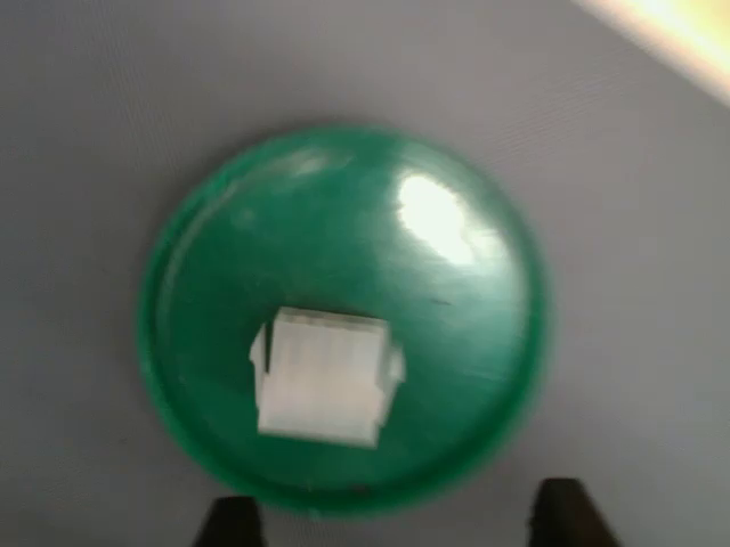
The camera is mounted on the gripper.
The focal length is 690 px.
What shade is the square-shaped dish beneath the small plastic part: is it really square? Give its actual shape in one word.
Round
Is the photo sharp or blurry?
Somewhat blurry
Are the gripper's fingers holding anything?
No, they're empty.
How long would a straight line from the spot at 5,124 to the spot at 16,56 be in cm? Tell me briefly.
roughly 1.5 centimetres
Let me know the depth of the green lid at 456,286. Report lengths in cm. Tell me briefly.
Around 16.6 centimetres.
